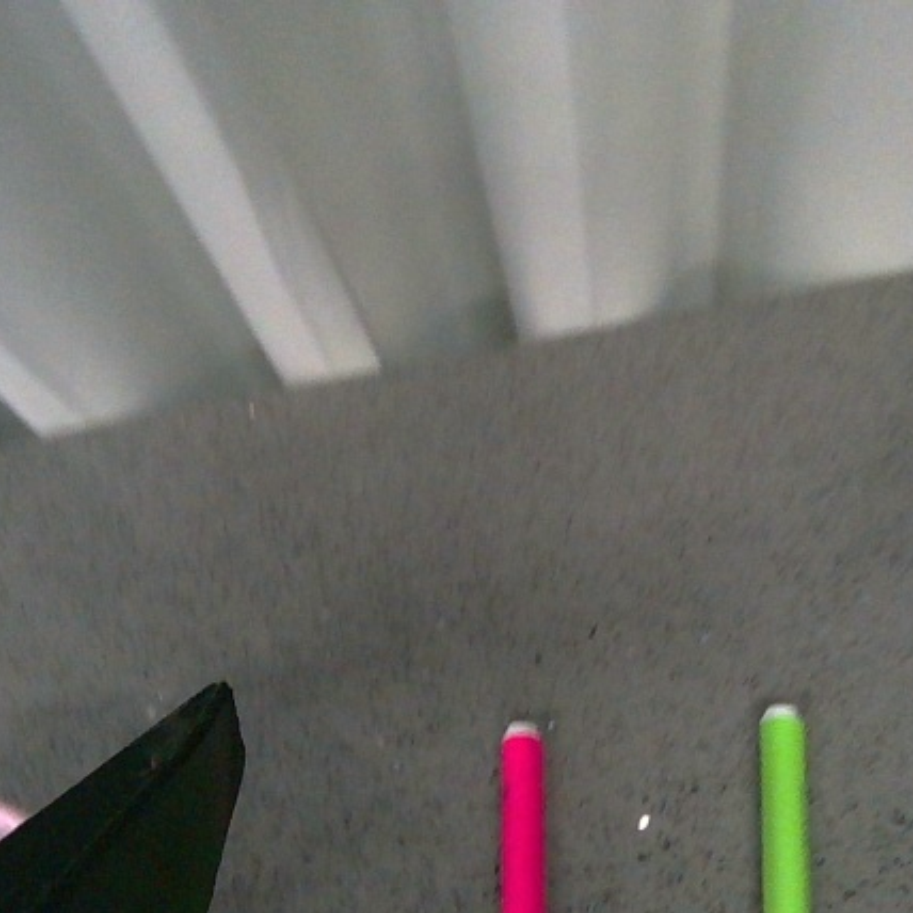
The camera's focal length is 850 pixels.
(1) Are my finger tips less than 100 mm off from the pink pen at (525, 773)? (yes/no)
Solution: no
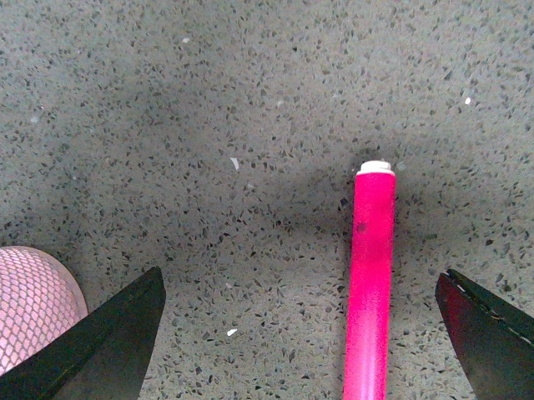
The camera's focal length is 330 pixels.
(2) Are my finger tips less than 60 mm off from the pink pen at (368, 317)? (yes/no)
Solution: yes
